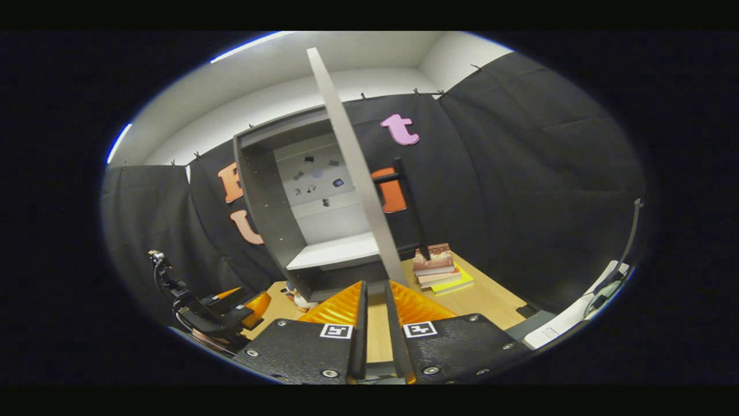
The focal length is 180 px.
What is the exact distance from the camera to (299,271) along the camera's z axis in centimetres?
72.7

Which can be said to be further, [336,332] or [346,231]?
[346,231]

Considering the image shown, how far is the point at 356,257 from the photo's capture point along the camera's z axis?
0.613 metres

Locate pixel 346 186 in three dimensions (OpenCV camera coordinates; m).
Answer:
(-0.119, -0.203, 0.862)

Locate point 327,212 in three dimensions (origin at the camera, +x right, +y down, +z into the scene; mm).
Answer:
(-219, -52, 881)

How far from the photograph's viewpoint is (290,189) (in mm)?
804

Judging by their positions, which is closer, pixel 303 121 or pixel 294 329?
pixel 294 329

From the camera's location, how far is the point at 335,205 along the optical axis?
2.884ft

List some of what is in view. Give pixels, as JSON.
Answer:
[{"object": "open cabinet door", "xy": [358, 174]}]

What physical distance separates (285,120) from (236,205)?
648mm

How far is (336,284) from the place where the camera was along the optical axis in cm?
79.8

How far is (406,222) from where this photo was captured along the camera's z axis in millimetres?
985

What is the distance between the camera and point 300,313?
68.3cm

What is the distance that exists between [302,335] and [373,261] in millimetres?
947

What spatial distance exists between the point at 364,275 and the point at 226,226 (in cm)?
87.2

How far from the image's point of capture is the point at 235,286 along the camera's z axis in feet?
2.620

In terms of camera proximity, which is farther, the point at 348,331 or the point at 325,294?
the point at 325,294

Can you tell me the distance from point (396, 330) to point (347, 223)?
2.810ft
